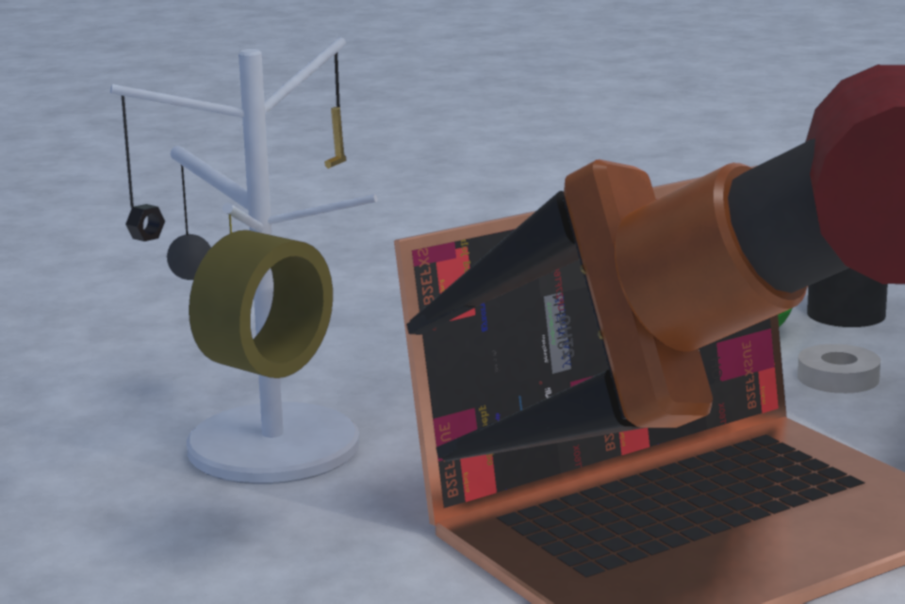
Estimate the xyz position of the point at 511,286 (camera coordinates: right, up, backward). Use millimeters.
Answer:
(30, 8, -904)

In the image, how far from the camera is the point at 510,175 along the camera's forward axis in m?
2.244

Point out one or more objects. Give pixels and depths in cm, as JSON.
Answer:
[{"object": "nut", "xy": [138, 222], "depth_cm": 134.1}, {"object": "hex key", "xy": [337, 140], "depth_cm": 143.9}]

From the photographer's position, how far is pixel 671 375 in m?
0.819

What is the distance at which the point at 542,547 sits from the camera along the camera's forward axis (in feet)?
4.086

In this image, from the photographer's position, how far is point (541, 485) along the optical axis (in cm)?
133.6

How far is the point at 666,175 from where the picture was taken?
87.72 inches

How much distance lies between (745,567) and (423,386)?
26.1cm

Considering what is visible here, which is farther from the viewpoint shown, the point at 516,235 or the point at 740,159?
the point at 740,159

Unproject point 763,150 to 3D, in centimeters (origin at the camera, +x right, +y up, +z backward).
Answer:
(41.3, 20.1, -233.4)

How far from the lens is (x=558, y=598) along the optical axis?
46.34 inches

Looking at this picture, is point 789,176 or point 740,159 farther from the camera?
point 740,159

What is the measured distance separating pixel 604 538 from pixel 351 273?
691 mm

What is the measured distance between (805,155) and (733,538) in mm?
544

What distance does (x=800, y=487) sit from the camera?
52.31 inches

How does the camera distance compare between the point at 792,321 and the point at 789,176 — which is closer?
the point at 789,176

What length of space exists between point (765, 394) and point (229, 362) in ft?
1.548

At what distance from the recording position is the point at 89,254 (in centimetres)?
196.4
